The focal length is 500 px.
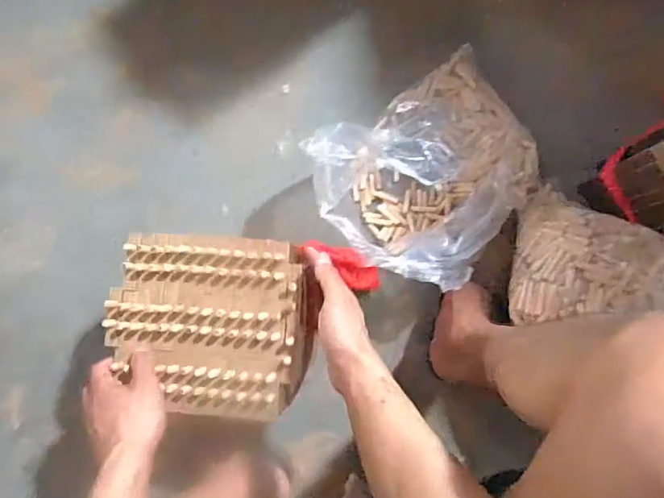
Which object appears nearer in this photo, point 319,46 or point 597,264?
point 597,264

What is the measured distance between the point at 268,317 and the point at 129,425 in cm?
17.0

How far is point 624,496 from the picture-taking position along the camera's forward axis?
25.5 centimetres

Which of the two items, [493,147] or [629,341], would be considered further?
[493,147]

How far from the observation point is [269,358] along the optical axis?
1.798 feet

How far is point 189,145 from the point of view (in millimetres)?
791

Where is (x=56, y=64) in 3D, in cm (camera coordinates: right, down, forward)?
(-44.9, -30.1, 81.4)

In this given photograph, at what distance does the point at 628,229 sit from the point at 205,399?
522mm

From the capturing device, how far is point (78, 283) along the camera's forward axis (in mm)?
791

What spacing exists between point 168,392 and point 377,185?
414 millimetres

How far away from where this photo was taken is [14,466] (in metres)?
0.757

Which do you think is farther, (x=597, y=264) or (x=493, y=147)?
(x=493, y=147)

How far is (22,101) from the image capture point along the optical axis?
2.690 feet

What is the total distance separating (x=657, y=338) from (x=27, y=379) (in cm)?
83.6

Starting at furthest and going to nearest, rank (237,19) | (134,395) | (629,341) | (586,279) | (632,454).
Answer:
(237,19) → (586,279) → (134,395) → (629,341) → (632,454)

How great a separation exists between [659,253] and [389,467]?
0.407m

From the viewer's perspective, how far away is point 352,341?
485mm

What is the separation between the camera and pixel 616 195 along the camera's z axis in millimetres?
664

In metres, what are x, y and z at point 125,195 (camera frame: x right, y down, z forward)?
(-0.327, -0.085, 0.791)

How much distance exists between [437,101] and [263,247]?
0.387 m

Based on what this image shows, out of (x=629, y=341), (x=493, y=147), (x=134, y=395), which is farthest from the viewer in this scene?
(x=493, y=147)

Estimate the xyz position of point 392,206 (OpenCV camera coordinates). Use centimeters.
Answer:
(9.0, -6.4, 75.2)

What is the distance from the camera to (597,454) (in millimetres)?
273
